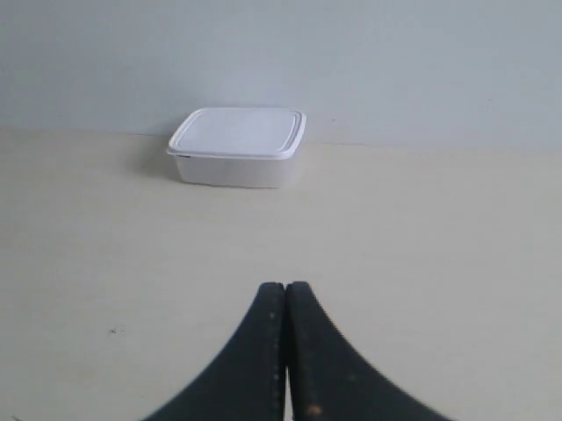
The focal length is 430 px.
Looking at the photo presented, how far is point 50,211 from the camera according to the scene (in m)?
0.63

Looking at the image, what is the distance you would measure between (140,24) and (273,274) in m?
0.43

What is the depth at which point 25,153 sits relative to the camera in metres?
0.77

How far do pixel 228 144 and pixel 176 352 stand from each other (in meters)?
0.30

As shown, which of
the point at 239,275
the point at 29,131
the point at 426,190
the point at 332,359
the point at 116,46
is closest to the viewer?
the point at 332,359

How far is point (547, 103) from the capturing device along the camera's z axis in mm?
580

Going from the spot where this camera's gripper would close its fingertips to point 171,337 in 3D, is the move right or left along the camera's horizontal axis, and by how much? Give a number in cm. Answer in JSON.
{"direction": "left", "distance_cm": 11.1}

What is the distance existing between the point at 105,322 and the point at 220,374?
1.440 ft

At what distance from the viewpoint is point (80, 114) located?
80.2 centimetres

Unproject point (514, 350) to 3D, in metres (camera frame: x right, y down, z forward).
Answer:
(0.211, 0.142, 0.394)

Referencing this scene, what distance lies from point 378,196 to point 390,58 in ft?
0.62

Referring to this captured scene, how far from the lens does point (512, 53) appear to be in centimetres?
55.2

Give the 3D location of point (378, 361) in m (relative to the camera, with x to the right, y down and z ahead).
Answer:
(0.090, 0.155, 0.398)

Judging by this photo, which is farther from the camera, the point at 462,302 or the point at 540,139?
the point at 540,139

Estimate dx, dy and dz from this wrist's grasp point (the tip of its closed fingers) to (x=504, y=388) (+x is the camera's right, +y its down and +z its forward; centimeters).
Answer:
(18.7, 13.2, 24.8)

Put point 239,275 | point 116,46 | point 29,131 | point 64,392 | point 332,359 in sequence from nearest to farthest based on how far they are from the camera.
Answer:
point 332,359 → point 64,392 → point 239,275 → point 116,46 → point 29,131

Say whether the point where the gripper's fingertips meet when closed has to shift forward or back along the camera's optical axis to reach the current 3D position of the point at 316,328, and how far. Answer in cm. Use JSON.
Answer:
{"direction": "back", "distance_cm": 3.0}

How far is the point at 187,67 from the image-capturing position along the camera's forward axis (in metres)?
0.68

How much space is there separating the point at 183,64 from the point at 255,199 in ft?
0.83

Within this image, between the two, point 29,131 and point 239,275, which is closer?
point 239,275

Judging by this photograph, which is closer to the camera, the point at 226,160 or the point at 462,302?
the point at 462,302

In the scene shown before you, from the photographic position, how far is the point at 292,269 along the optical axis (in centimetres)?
49.6

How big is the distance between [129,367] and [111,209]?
26.7cm

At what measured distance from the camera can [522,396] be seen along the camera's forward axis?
14.23 inches

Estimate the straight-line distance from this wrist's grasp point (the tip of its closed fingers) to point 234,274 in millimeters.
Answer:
389

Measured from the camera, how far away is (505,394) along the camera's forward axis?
36.4cm

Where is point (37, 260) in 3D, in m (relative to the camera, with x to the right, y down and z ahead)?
(-0.305, 0.086, 0.550)
